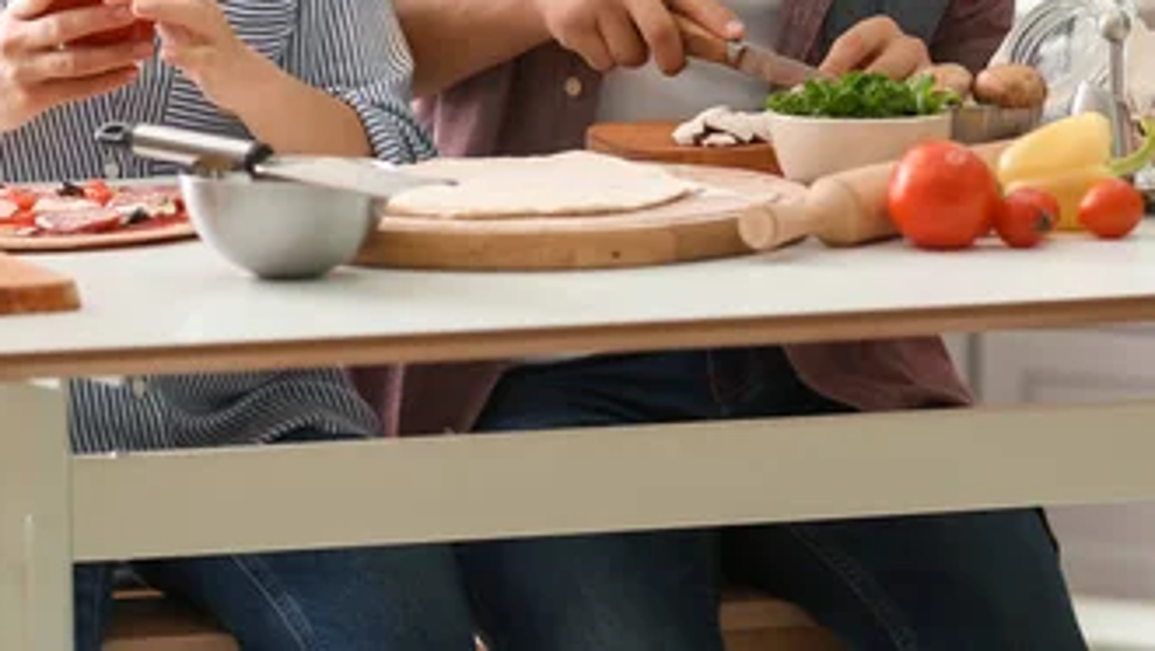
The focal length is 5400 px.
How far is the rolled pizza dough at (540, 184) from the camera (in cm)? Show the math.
Endpoints: (394, 194), (697, 186)
Physical size: about 17.2 cm
Size in pixels = sqrt((697 - 394)^2 + (194 - 186)^2) = 303 px
Distance = focal length * physical size / size in pixels = 5400 * 17.2 / 303 = 306.5 cm
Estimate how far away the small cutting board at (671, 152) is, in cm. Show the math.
Endpoints: (587, 135), (775, 156)
Physical size: about 11.3 cm
Size in pixels = sqrt((775 - 587)^2 + (156 - 135)^2) = 189 px
Distance = focal length * physical size / size in pixels = 5400 * 11.3 / 189 = 322.9 cm
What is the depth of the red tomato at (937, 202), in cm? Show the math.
Endpoints: (887, 195), (1000, 195)
Physical size: about 6.4 cm
Size in pixels = 1000 - 887 = 113 px
Distance = focal length * physical size / size in pixels = 5400 * 6.4 / 113 = 305.8 cm
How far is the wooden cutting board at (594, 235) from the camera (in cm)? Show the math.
Endpoints: (367, 241), (761, 204)
Physical size: about 21.9 cm
Size in pixels = sqrt((761 - 367)^2 + (241 - 204)^2) = 396 px
Distance = focal length * physical size / size in pixels = 5400 * 21.9 / 396 = 298.6 cm
